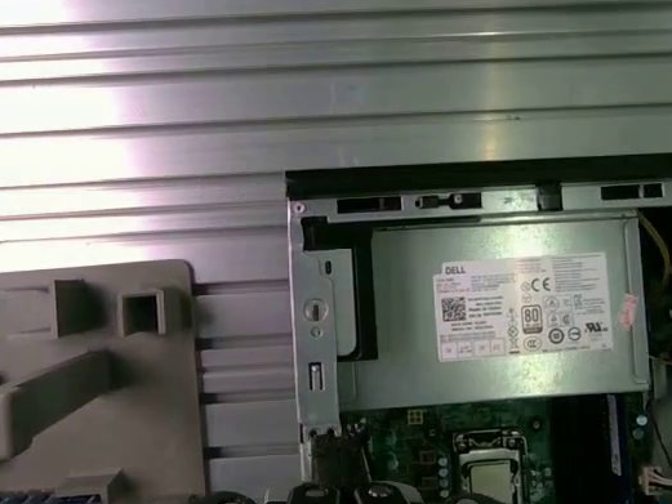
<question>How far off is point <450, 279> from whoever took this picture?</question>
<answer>About 0.223 metres.</answer>
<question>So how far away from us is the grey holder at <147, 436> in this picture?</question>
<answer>About 0.353 metres.</answer>
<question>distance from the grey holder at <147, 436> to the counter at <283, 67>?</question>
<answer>About 0.285 metres.</answer>
